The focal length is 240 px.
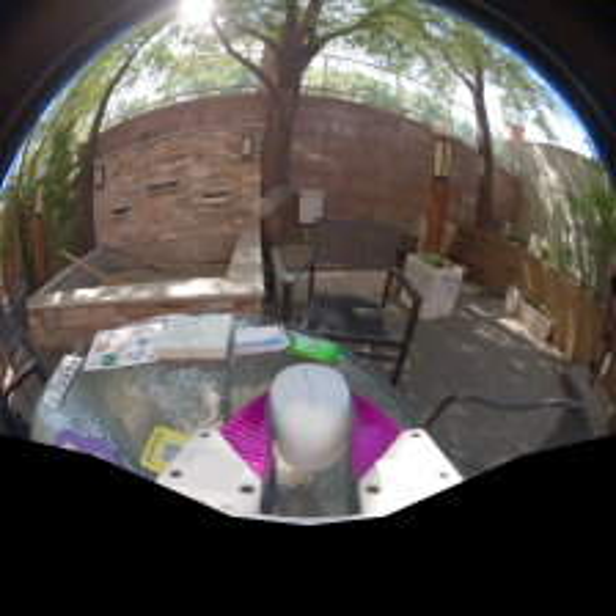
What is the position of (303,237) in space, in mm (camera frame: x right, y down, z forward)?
(-62, -964, 3256)

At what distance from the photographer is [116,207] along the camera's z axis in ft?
7.430

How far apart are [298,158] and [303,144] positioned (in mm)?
220

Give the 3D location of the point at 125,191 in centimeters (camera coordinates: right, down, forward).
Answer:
(-246.6, -156.2, 219.5)

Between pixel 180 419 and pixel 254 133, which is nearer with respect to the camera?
pixel 180 419

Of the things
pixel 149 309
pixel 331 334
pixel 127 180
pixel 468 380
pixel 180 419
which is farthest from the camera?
pixel 127 180

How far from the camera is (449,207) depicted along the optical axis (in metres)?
3.507

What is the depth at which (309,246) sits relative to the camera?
9.911 feet

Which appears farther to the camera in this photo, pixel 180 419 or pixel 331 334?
pixel 331 334

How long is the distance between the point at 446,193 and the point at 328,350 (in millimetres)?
2521

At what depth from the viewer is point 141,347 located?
43.2 cm

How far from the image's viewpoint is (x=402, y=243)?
3254 millimetres

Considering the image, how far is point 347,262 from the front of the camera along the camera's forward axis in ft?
4.388

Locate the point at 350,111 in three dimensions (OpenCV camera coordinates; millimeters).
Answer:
(599, -2777, 2505)

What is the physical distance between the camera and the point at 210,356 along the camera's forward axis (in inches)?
17.06

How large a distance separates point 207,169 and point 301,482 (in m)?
3.135

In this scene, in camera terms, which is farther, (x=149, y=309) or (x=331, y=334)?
(x=149, y=309)

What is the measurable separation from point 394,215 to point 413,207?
0.399m

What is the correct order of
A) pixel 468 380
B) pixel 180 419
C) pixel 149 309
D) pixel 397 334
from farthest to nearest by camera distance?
1. pixel 397 334
2. pixel 468 380
3. pixel 149 309
4. pixel 180 419

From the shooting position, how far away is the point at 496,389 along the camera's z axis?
1.265m

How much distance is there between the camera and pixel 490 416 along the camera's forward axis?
1072mm

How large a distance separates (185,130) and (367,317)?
3279 millimetres

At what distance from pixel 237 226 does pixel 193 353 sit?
9.014 feet
